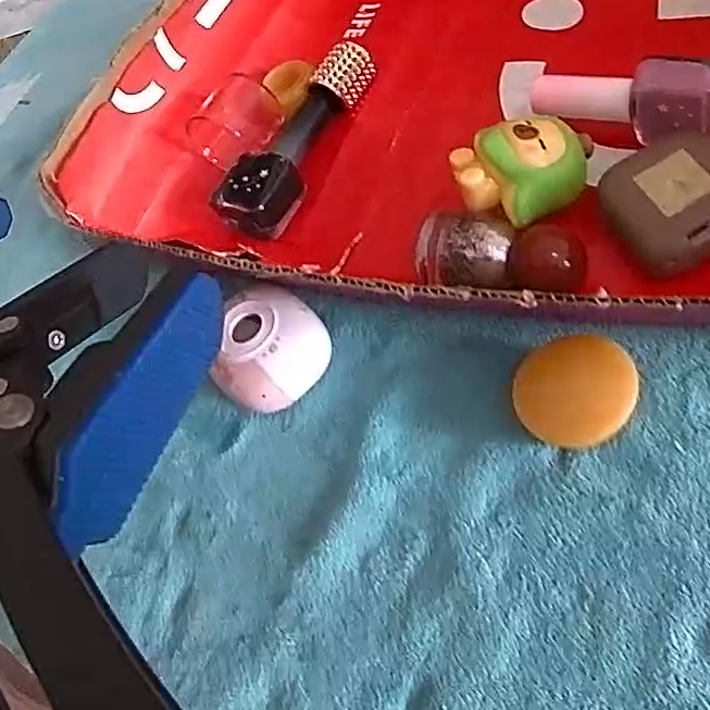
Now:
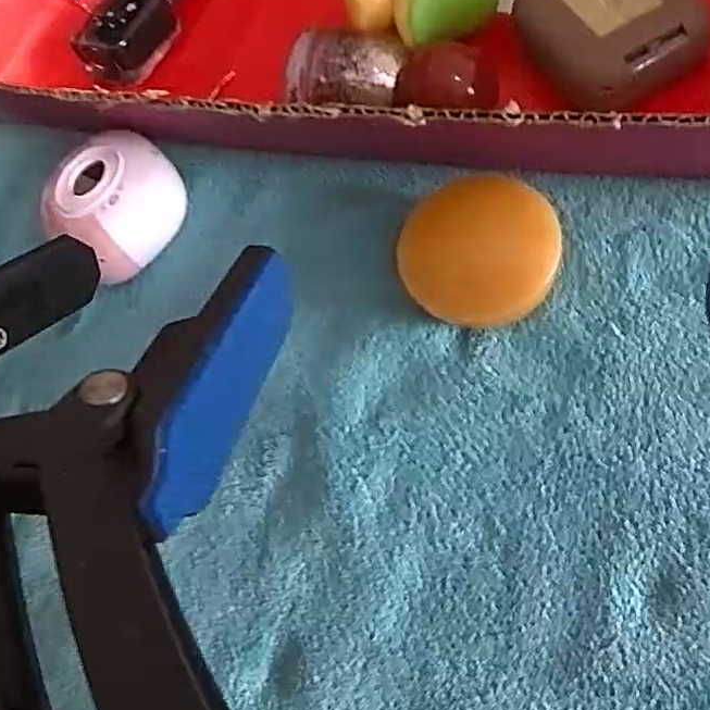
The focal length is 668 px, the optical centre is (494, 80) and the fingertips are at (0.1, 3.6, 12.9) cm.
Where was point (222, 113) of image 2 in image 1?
[370, 290]
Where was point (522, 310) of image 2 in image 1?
[607, 434]
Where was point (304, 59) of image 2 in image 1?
[431, 240]
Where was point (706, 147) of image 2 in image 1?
out of view
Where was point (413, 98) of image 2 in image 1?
[523, 277]
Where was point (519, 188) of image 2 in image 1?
[604, 342]
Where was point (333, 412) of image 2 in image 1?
[461, 511]
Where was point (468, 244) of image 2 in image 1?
[565, 387]
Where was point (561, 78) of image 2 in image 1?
[637, 251]
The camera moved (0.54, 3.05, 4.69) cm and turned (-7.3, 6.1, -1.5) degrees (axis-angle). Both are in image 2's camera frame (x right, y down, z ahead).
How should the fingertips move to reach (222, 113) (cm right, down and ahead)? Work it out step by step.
Same point in image 1: (370, 290)
Lens distortion: too large to triangulate
Estimated depth ~ 15.4 cm
Right of the camera ~ -6.7 cm
Down from the camera ~ 0.8 cm
From the fingertips = (right, down, depth) - fingertips = (-6.7, 0.8, 15.4) - (0.1, 3.6, 12.9) = (-6.8, -2.8, 2.5) cm
Between the fingers? no
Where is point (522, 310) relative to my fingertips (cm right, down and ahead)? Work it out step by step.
Same point in image 1: (607, 434)
Lens distortion: too large to triangulate
Estimated depth ~ 13.6 cm
Right of the camera ~ 0.6 cm
Down from the camera ~ 4.9 cm
From the fingertips = (right, down, depth) - fingertips = (0.6, 4.9, 13.6) - (0.1, 3.6, 12.9) = (0.5, 1.3, 0.7) cm
Between the fingers? maybe
